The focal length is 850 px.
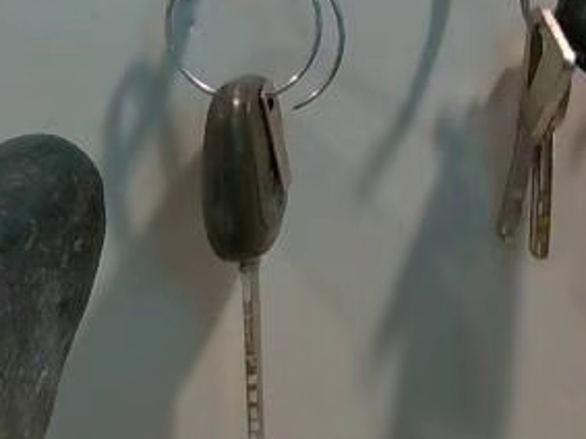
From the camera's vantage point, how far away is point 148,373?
17.4 cm

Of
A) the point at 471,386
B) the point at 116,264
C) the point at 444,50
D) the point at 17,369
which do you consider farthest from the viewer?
the point at 471,386

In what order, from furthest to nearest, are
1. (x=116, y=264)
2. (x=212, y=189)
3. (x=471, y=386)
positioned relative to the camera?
(x=471, y=386) > (x=116, y=264) > (x=212, y=189)

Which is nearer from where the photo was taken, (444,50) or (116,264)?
(116,264)

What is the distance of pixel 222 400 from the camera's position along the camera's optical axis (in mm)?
183

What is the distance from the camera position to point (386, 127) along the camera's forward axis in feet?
0.606

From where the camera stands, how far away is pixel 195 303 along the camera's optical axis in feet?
0.571

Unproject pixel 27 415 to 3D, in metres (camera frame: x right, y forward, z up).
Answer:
(-0.024, 0.081, -0.018)

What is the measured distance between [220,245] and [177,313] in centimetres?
3.3

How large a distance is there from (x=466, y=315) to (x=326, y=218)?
5.0 centimetres

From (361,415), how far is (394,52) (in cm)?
8.4

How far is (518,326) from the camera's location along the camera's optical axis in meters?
0.220

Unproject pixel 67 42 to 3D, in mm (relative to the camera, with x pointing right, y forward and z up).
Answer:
(-40, 149, 32)

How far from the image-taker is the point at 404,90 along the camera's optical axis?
0.605 ft

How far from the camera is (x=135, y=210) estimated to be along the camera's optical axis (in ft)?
0.535

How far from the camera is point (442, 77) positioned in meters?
0.188

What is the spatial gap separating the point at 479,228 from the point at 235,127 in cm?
8.5

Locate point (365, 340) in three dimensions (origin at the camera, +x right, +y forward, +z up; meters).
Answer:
(0.017, 0.197, -0.027)

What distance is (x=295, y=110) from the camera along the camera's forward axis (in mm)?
173

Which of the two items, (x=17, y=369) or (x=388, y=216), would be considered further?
(x=388, y=216)

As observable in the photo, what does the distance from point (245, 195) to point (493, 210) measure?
0.083 meters
